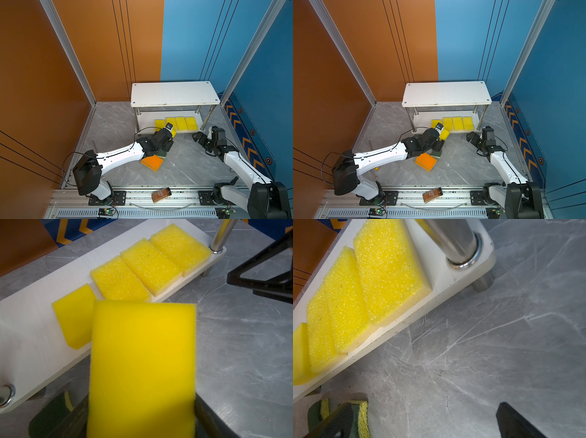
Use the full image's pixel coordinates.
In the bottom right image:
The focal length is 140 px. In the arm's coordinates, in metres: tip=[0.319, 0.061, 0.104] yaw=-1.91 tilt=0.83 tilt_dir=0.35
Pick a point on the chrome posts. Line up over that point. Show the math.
Chrome posts: at (457, 238)
Where the gripper would land: (469, 382)
Gap right in the picture ≈ 0.027 m, after correcting for the viewing angle (in raw pixels, the point is left of the landing spot)
Gap up in the picture ≈ 0.104 m
Picture right, in the arm's axes = (cos(yaw), sin(yaw)) = (cos(-1.91), sin(-1.91)) = (-0.333, -0.943)
Picture up, in the arm's axes = (-sin(yaw), cos(yaw)) = (0.943, -0.333)
Move = gap right × picture right + gap up × picture up = 0.027 × (-0.333, -0.943) + 0.104 × (0.943, -0.333) = (0.089, -0.060) m
New position = tip + move = (0.319, 0.061) + (0.089, -0.060) = (0.408, 0.001) m
Length of the move = √(0.089² + (-0.060)²) = 0.107 m
Lined up already (within 0.02 m)? 0.107 ≥ 0.02, so no
